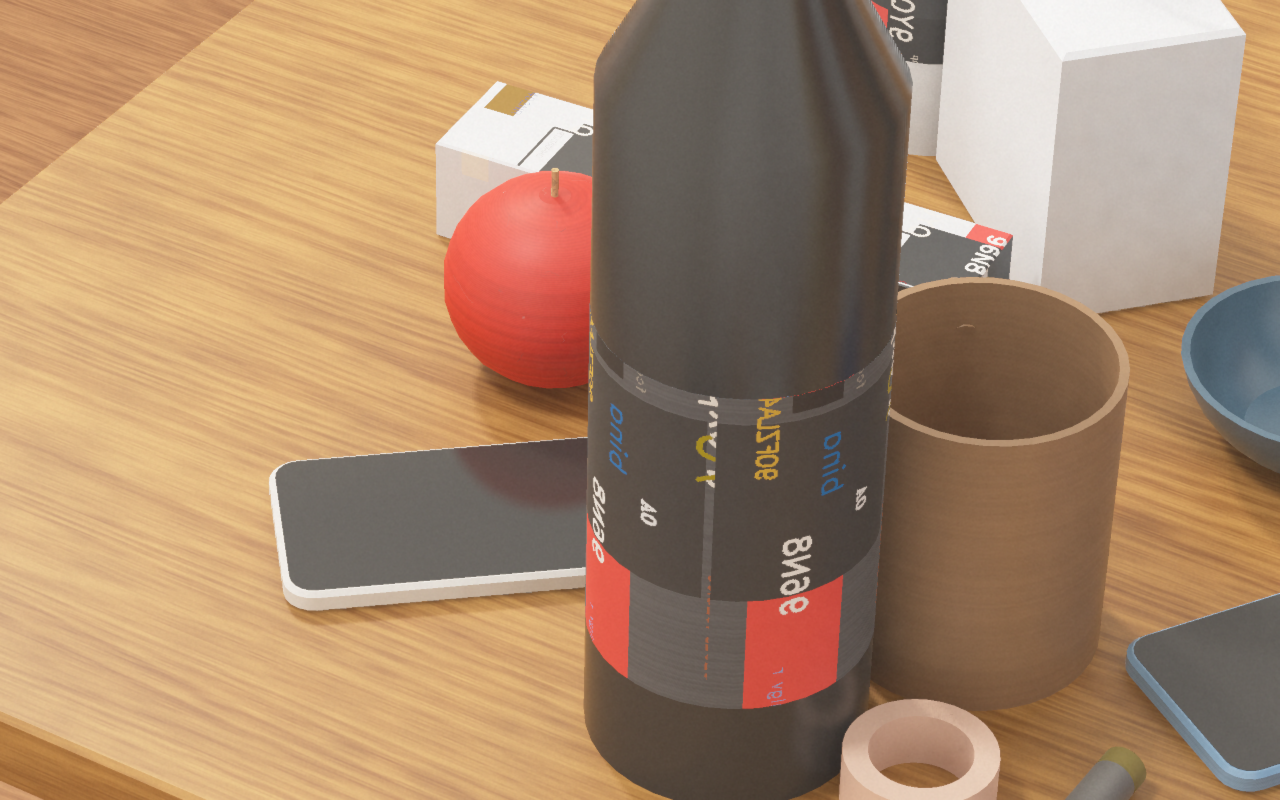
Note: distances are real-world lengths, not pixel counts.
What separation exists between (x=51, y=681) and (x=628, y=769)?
184 millimetres

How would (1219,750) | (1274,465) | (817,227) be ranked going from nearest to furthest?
(817,227), (1219,750), (1274,465)

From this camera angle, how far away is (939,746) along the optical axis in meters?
1.264

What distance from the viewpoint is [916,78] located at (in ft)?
4.966

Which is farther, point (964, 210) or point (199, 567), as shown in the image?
point (964, 210)

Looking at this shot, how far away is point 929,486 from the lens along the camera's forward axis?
4.073ft

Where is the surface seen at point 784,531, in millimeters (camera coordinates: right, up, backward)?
(41, -38, -1190)

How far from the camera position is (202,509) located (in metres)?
1.361

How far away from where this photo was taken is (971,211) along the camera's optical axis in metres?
1.498

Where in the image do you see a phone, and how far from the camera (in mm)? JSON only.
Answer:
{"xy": [431, 524], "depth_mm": 1344}

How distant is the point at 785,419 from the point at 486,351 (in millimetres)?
245

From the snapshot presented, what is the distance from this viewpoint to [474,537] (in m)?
1.339

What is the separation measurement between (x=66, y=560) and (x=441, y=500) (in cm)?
12.2

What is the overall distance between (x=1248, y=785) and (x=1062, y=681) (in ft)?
0.231

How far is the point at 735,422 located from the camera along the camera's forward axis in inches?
45.81

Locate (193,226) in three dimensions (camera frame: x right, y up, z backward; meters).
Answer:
(-0.160, 0.062, -1.488)

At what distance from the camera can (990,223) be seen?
1.480m
